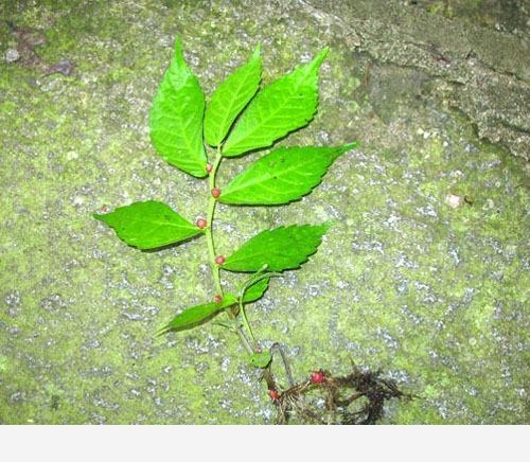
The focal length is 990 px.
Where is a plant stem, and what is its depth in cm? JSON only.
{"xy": [211, 249], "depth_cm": 52.0}
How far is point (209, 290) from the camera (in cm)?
53.1
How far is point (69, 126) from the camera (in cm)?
53.8
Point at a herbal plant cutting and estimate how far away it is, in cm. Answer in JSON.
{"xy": [257, 184], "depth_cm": 51.5}
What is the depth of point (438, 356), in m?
0.528
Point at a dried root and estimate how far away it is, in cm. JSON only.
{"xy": [337, 398], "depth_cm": 52.4}
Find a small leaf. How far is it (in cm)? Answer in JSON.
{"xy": [179, 118], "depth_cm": 51.0}
